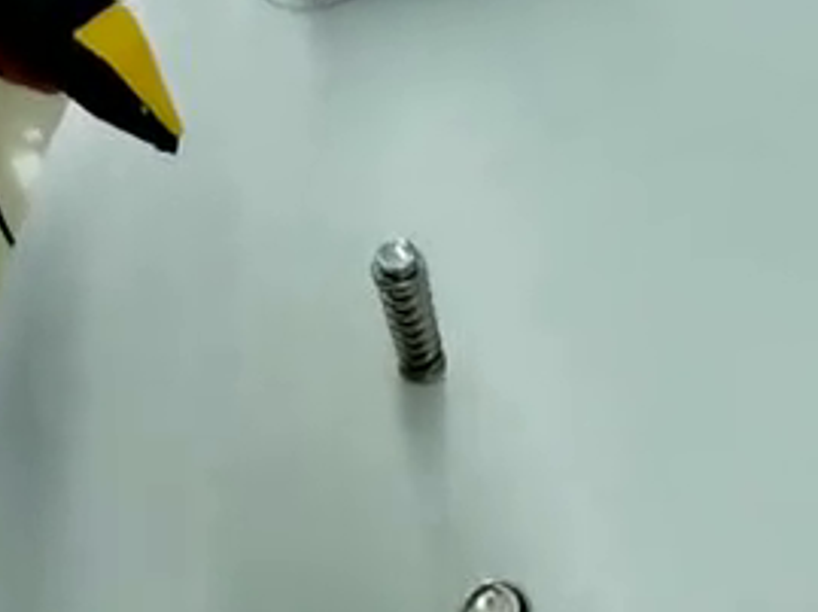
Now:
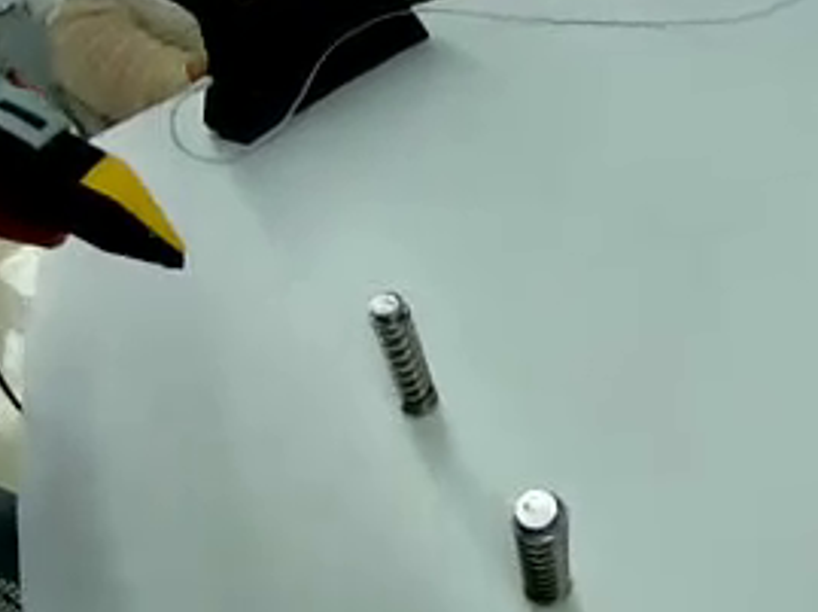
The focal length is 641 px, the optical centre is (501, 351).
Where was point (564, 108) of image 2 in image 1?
[693, 39]
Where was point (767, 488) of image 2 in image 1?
[790, 594]
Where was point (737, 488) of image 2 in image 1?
[756, 583]
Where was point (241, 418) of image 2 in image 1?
[225, 324]
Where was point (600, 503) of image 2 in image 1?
[595, 555]
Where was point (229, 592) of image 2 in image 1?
[160, 530]
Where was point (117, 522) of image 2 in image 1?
[70, 410]
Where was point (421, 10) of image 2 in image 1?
out of view
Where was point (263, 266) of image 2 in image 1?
[302, 142]
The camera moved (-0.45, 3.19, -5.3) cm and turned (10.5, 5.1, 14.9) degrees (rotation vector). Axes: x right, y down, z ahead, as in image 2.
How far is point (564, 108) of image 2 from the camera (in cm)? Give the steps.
Same point in image 1: (693, 39)
Lens distortion: too large to triangulate
Depth by eye ~ 43.8 cm
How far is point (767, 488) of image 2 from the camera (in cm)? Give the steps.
Same point in image 1: (790, 594)
Lens distortion: too large to triangulate
Depth by eye ~ 22.2 cm
